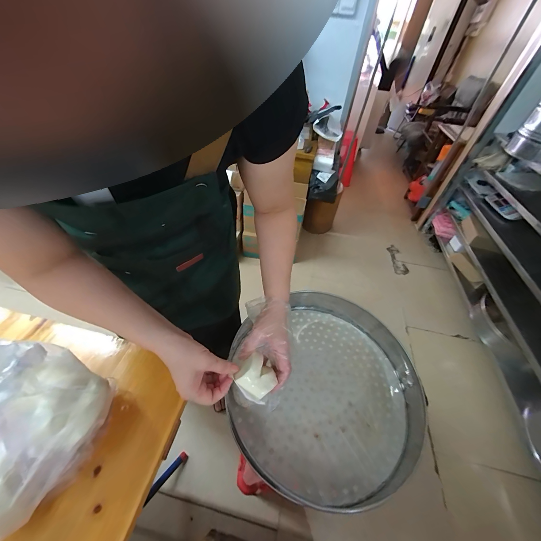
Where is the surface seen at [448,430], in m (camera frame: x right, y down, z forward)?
(0.865, 0.777, 1.101)

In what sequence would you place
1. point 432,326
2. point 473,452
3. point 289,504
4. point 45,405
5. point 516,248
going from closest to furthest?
point 45,405, point 289,504, point 473,452, point 516,248, point 432,326

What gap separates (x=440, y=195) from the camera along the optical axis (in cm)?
202.1

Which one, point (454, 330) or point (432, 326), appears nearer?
point (454, 330)

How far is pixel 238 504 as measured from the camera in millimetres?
817

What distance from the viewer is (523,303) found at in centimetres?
107.4

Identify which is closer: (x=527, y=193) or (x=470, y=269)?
(x=527, y=193)

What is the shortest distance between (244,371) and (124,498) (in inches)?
8.20

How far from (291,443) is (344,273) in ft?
4.756

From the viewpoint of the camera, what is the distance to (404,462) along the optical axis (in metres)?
0.526

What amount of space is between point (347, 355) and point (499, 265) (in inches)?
47.94

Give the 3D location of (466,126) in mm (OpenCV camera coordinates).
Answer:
(1545, -1135, 1787)

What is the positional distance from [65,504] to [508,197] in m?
2.053

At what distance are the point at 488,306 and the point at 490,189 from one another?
33.95 inches

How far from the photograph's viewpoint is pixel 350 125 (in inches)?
77.22

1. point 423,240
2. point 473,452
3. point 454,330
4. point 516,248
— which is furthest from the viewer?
point 423,240

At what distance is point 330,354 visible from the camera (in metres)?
0.715

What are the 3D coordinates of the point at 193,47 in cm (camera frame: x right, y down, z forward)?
(-5.7, -16.6, 16.9)

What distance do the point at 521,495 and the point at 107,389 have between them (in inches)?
56.46

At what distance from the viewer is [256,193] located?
1.217 ft

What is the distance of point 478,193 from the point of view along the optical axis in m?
1.643

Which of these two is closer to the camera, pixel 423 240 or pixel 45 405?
pixel 45 405

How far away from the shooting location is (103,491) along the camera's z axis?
29.4 centimetres
